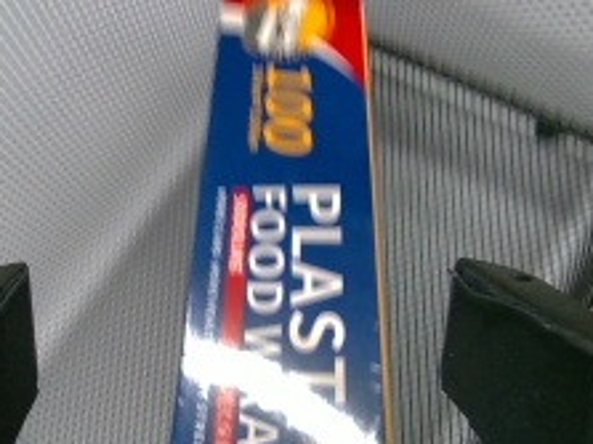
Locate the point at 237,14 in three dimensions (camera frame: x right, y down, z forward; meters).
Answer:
(-0.022, -0.074, 0.211)

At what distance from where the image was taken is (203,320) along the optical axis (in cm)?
15.0

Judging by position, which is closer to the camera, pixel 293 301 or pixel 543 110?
pixel 293 301

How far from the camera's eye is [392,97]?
0.934 ft

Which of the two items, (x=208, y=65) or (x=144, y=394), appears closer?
(x=144, y=394)

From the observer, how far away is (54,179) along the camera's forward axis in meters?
0.283

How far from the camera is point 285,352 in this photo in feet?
0.478

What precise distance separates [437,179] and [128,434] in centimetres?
17.3

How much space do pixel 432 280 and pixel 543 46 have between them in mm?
98

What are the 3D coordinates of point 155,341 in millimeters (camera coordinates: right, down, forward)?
(-62, 53, 248)

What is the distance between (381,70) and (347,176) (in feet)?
0.438

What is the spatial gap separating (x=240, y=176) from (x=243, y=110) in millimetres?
26

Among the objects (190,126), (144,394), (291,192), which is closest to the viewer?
(291,192)

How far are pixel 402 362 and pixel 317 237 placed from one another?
99 millimetres

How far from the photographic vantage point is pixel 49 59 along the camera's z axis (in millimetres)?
310

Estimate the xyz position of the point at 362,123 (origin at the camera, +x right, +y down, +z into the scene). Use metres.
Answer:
(0.019, -0.030, 0.183)

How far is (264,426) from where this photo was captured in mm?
136

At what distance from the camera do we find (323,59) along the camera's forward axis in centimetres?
19.8

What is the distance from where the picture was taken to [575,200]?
26.4 cm

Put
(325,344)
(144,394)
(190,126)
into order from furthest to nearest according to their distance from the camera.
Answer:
(190,126), (144,394), (325,344)

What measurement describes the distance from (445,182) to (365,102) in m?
0.093

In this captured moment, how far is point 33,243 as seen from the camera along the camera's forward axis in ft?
0.884
